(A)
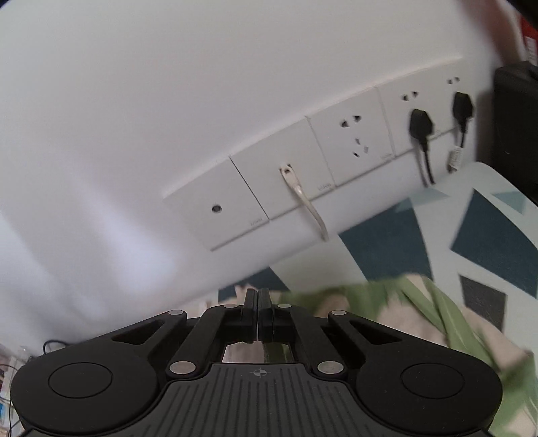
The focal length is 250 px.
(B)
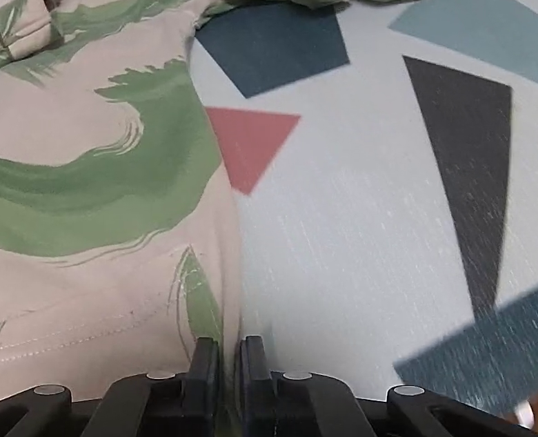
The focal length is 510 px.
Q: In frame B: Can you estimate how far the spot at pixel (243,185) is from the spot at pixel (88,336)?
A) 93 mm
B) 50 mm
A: A) 93 mm
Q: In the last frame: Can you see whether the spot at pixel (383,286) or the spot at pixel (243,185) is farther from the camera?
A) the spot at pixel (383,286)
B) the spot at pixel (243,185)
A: B) the spot at pixel (243,185)
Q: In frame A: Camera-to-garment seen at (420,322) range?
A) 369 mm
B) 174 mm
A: B) 174 mm
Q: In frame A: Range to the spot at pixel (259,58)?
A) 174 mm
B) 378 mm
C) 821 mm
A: A) 174 mm
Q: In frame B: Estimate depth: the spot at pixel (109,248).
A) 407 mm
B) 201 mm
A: B) 201 mm
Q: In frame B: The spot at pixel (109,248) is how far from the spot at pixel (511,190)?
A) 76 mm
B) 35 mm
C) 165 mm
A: C) 165 mm
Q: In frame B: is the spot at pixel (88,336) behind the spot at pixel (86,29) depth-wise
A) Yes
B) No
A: B) No
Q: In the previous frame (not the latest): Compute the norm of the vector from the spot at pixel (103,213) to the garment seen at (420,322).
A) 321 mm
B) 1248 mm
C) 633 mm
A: A) 321 mm
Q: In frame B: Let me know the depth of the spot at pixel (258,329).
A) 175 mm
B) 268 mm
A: A) 175 mm
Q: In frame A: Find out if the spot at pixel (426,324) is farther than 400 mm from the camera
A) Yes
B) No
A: B) No
